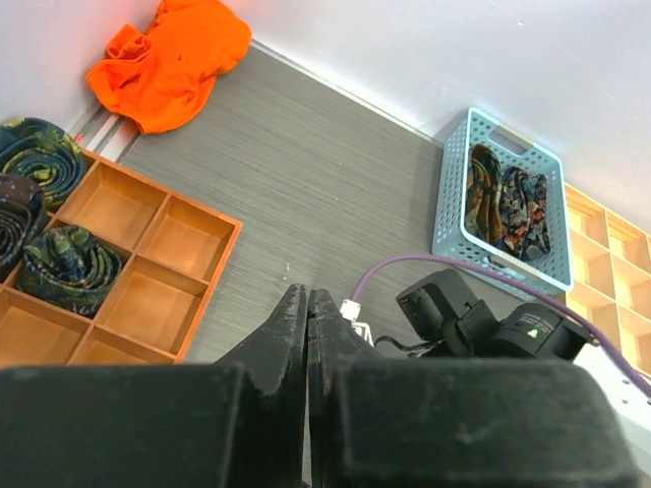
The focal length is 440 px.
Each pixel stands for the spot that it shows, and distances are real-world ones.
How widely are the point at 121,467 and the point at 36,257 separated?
432 mm

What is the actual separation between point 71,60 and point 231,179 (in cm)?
23.1

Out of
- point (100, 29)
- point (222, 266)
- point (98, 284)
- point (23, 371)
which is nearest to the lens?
point (23, 371)

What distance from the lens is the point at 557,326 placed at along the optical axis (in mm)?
384

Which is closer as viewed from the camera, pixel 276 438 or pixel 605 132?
pixel 276 438

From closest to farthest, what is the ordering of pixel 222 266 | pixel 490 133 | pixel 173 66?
1. pixel 222 266
2. pixel 173 66
3. pixel 490 133

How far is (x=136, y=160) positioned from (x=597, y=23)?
66.4cm

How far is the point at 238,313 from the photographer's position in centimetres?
51.3

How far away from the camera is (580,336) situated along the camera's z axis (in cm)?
37.7

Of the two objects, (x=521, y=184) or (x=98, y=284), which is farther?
(x=521, y=184)

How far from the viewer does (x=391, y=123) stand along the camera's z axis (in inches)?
31.26

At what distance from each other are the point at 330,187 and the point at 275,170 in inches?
3.44

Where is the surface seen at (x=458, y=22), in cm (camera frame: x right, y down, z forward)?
(20.1, -33.6, 67.1)

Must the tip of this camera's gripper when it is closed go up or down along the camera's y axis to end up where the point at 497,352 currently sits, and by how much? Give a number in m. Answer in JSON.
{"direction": "down", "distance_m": 0.075}

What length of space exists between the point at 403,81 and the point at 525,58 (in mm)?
193

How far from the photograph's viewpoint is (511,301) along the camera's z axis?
70.9cm

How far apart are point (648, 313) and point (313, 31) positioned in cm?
77.0

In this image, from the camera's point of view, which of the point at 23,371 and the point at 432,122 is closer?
the point at 23,371

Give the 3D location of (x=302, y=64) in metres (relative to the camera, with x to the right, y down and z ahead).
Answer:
(-0.040, -0.313, 0.766)

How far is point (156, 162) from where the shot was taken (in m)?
0.558

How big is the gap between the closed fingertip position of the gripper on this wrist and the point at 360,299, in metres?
0.451

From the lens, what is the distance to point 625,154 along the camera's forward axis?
0.789 meters

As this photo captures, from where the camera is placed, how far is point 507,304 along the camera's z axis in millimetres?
703

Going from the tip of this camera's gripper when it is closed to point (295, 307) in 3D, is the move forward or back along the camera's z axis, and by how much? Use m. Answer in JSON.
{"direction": "back", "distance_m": 0.027}

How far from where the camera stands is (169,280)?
47.7cm

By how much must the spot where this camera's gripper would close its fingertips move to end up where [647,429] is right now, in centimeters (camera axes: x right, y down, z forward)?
(24.1, 11.6, 17.3)

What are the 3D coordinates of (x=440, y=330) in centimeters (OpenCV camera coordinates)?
(11.3, 8.5, 43.3)
